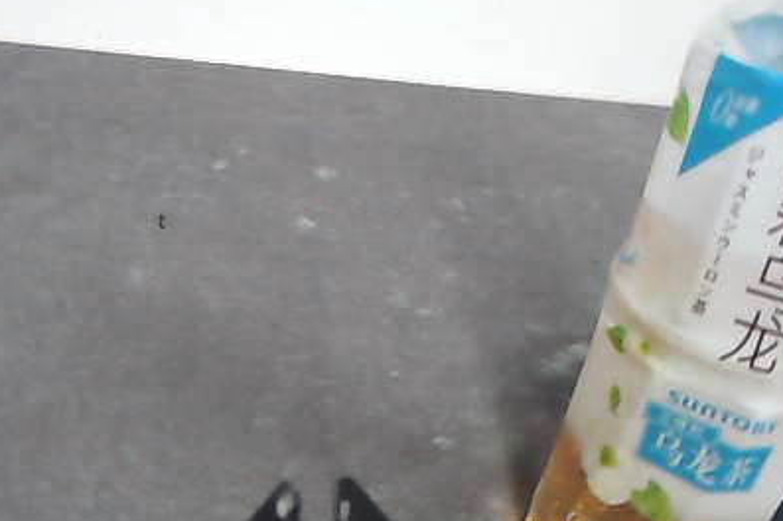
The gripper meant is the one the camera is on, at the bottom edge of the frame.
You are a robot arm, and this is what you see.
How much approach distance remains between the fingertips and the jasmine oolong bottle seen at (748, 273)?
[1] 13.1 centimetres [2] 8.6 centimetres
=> [2]
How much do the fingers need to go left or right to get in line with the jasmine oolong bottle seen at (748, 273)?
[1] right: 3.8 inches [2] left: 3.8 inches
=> [1]
